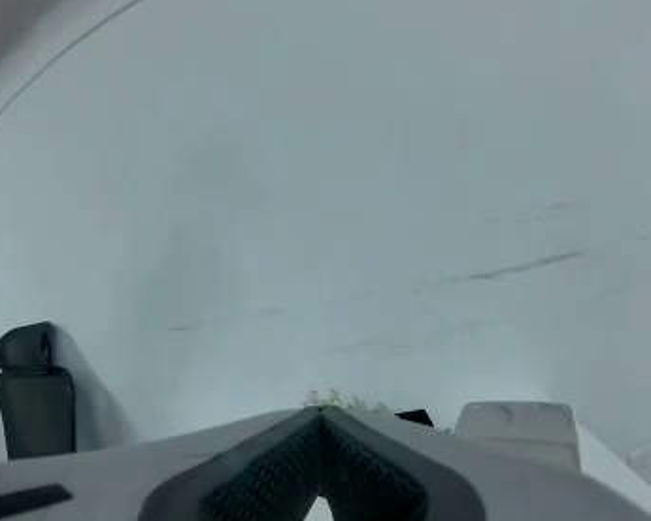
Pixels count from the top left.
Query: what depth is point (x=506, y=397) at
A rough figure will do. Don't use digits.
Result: Five hundred fifty-one millimetres
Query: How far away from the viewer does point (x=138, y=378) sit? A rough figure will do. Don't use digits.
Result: Six hundred eighty-two millimetres
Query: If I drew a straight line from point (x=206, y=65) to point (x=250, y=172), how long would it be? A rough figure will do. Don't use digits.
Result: Three hundred forty-eight millimetres
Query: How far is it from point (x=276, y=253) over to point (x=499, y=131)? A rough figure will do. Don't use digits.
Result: Five hundred seventy millimetres
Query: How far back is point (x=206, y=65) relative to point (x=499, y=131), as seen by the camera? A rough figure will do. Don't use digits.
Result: Ninety-one millimetres
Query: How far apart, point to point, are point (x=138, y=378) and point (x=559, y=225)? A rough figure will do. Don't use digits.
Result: One thousand one hundred forty-three millimetres
